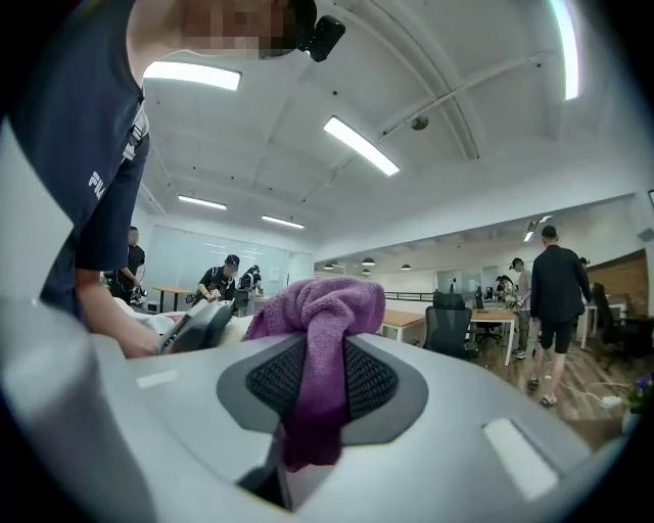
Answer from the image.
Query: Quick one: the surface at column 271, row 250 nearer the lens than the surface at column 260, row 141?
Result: Nope.
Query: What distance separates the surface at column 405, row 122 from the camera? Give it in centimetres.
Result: About 170 centimeters.
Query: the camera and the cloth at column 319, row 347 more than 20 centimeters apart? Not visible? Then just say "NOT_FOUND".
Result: Nope.
